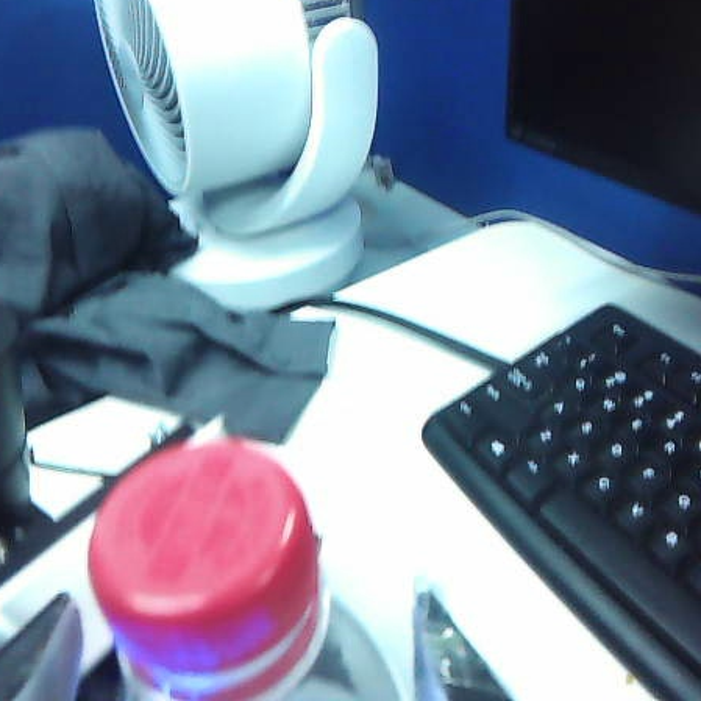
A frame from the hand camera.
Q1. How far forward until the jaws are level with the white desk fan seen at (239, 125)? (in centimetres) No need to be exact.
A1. 43cm

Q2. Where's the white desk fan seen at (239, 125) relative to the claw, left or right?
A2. left

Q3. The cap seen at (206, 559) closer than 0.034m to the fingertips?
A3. yes

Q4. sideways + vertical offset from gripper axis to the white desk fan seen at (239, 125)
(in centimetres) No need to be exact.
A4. left by 5cm, down by 6cm

